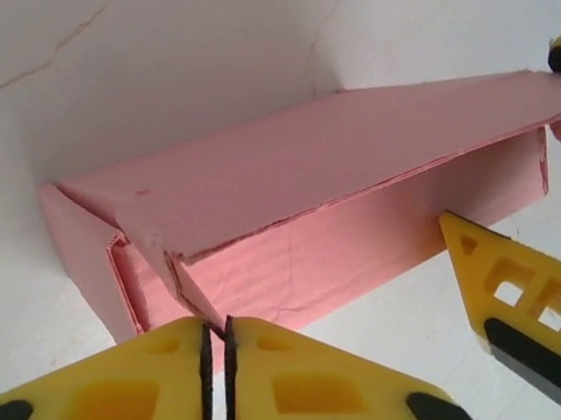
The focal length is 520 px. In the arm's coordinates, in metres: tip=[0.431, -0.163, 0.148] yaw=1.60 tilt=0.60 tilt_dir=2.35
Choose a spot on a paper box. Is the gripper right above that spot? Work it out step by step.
Paper box: at (277, 216)
Where the gripper would land: (163, 296)
Gap right in the picture ≈ 0.011 m
Gap up in the picture ≈ 0.022 m
Picture right, in the arm's axes = (cos(yaw), sin(yaw)) = (cos(1.60), sin(1.60)) = (-0.029, 1.000)
Picture up, in the arm's axes = (-sin(yaw), cos(yaw)) = (-1.000, -0.029)
Move = gap right × picture right + gap up × picture up = 0.011 × (-0.029, 1.000) + 0.022 × (-1.000, -0.029) = (-0.022, 0.010) m
Goal = tip + move = (0.431, -0.163) + (-0.022, 0.010) = (0.409, -0.153) m
Length of the move = √((-0.022)² + 0.010²) = 0.024 m
Lined up (within 0.02 m)? 0.024 ≥ 0.02, so no
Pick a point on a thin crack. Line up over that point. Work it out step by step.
Thin crack: at (88, 23)
Where the gripper would land: (163, 296)
Gap right in the picture ≈ 0.006 m, after correcting for the viewing angle (in raw pixels, the point is left of the landing spot)
Gap up in the picture ≈ 0.079 m
Picture right, in the arm's axes = (cos(yaw), sin(yaw)) = (cos(1.60), sin(1.60)) = (-0.029, 1.000)
Picture up, in the arm's axes = (-sin(yaw), cos(yaw)) = (-1.000, -0.029)
Move = gap right × picture right + gap up × picture up = 0.006 × (-0.029, 1.000) + 0.079 × (-1.000, -0.029) = (-0.079, 0.004) m
Goal = tip + move = (0.431, -0.163) + (-0.079, 0.004) = (0.352, -0.159) m
Length of the move = √((-0.079)² + 0.004²) = 0.079 m
Lined up before the move (within 0.02 m)? 0.079 ≥ 0.02, so no
